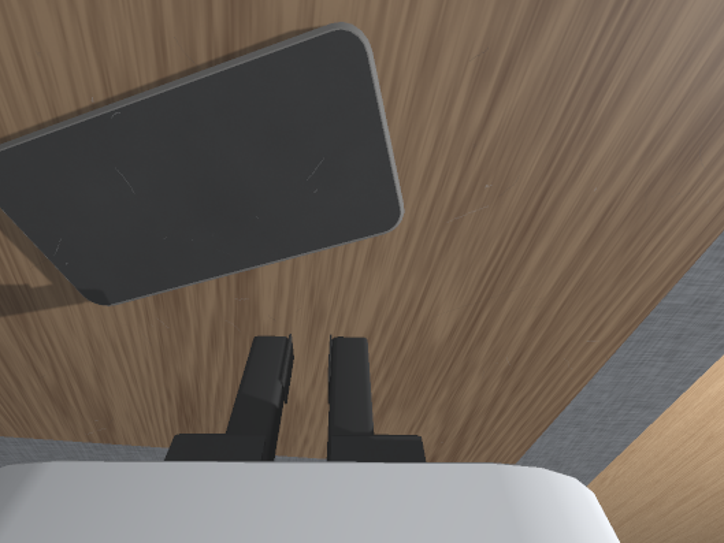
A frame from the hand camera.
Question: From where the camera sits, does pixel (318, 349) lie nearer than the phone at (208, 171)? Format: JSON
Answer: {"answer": false}

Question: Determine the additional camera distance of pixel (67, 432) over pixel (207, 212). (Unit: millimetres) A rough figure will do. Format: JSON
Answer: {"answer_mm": 93}

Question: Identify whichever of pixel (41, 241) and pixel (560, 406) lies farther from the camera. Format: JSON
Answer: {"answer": "pixel (560, 406)"}

